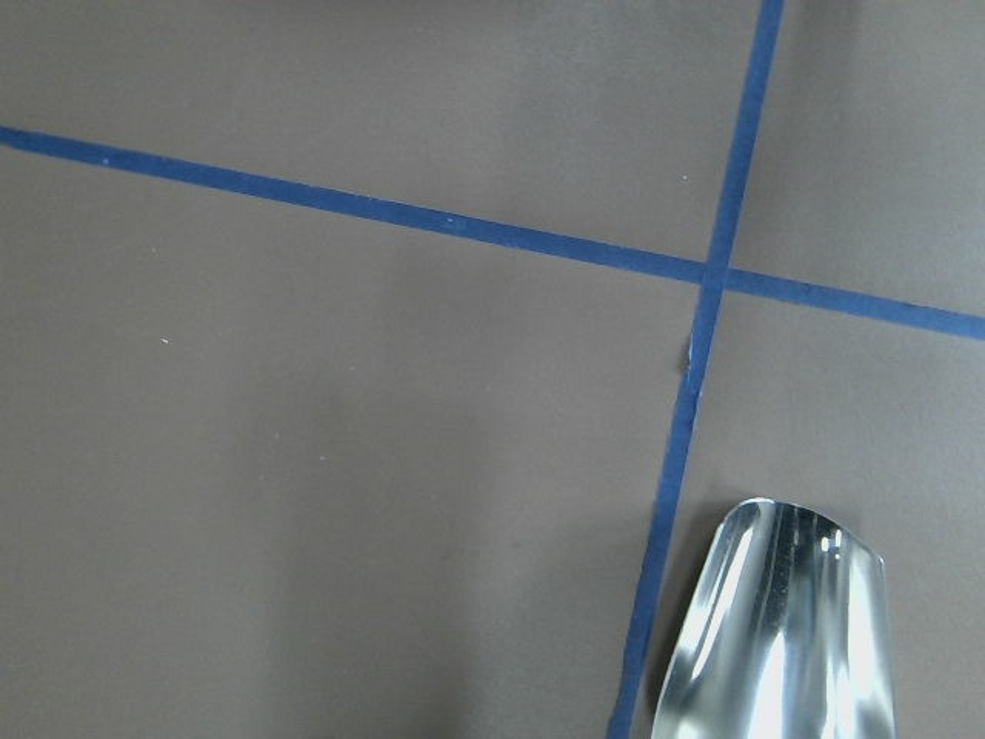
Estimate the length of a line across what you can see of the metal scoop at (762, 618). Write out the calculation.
Physical size ≈ 8.7 cm
Edges: (684, 618), (887, 618)
Size in pixels = 887 - 684 = 203 px
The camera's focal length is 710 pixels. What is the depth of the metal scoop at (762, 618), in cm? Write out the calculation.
Distance = focal length · physical size / size in pixels = 710 · 8.7 / 203 = 30.4 cm
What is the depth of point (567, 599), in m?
0.323
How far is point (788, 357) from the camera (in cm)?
32.1
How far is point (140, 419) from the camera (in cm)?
33.1
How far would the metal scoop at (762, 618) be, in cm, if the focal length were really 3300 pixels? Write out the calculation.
Distance = focal length · physical size / size in pixels = 3300 · 8.7 / 203 = 141.4 cm
